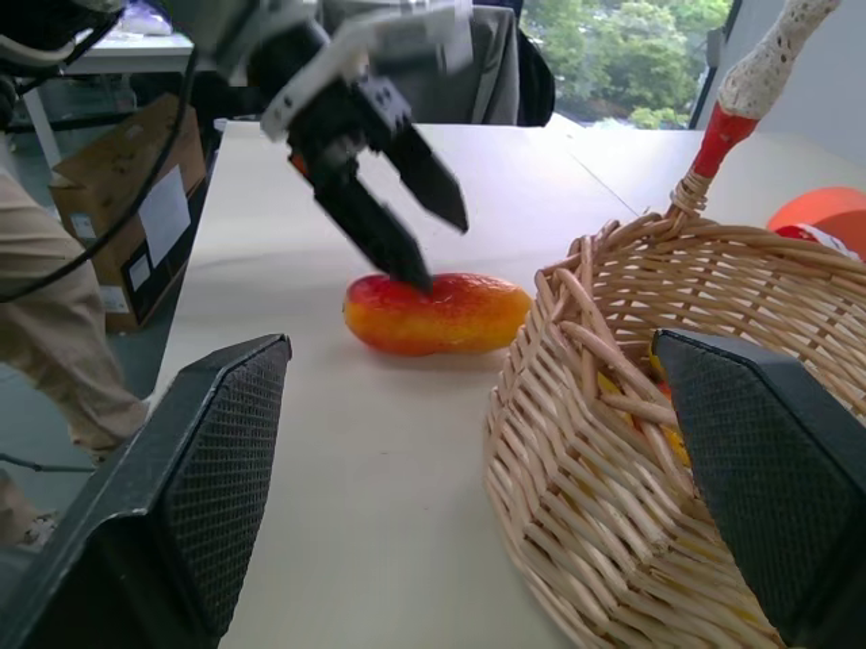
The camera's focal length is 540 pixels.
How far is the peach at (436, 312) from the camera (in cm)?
29.8
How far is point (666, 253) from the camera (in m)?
0.260
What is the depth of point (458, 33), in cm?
23.4
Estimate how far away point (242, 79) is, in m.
0.271
